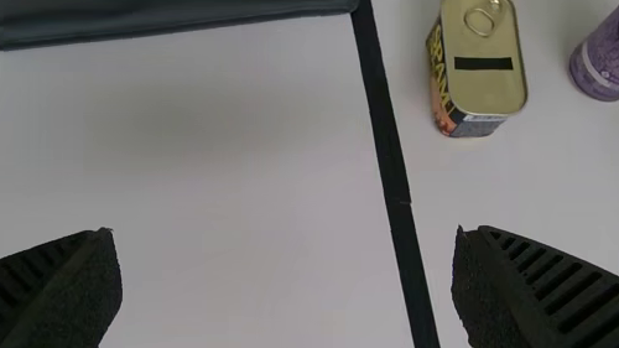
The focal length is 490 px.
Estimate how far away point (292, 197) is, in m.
0.36
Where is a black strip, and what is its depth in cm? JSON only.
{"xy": [374, 74], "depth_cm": 38.8}
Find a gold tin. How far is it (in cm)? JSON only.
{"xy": [478, 83], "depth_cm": 33.8}
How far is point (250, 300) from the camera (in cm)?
34.3
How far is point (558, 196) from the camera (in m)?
0.37
